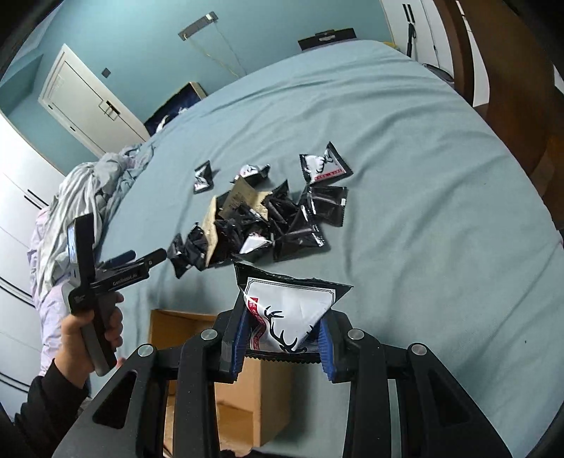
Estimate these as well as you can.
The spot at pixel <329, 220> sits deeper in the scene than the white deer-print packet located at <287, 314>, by 174 millimeters.
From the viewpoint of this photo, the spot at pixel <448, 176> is 218 millimeters away.
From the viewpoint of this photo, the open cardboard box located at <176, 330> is 265 millimeters away.
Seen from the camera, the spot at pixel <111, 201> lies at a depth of 664 millimeters.
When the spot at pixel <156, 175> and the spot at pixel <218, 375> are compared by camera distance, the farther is the spot at pixel <156, 175>.
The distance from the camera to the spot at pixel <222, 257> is 305 millimeters.
